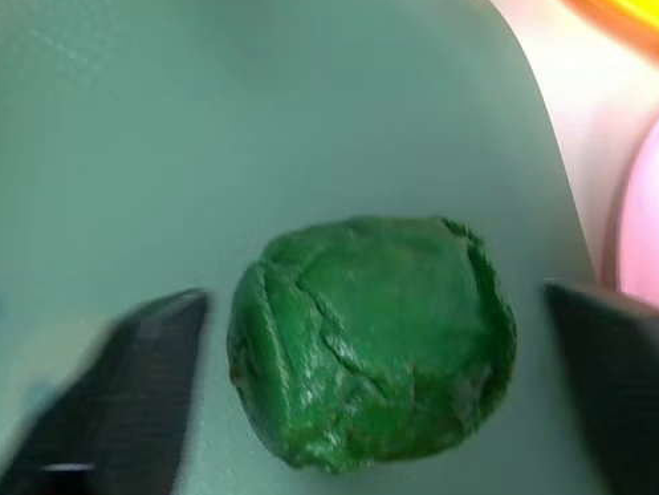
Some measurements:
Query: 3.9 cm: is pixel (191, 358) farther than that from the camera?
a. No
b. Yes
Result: b.
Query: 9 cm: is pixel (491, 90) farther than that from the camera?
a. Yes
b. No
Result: a.
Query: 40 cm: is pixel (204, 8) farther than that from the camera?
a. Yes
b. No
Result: b.
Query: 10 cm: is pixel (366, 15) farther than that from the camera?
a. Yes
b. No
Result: a.
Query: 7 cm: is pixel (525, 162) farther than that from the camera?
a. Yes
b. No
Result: a.
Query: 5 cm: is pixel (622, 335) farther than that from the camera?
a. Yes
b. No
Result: a.
